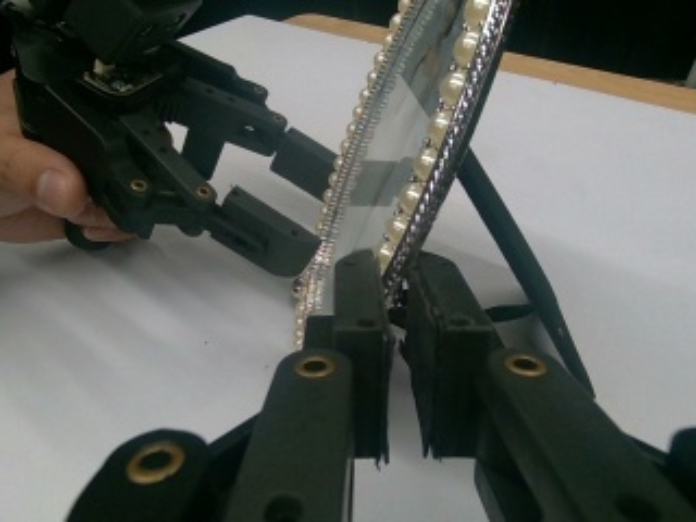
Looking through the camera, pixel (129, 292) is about 24.9 centimetres away.
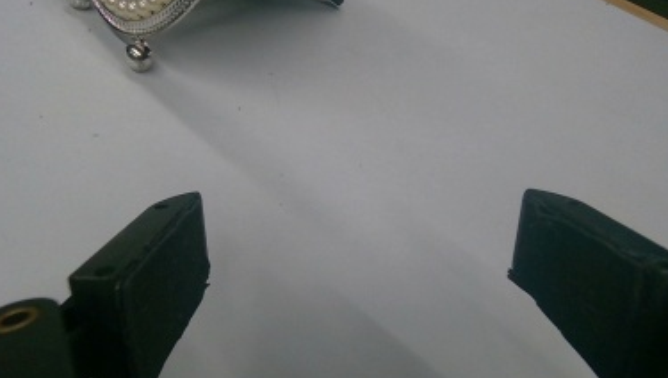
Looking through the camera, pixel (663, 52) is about 31.0 centimetres away.
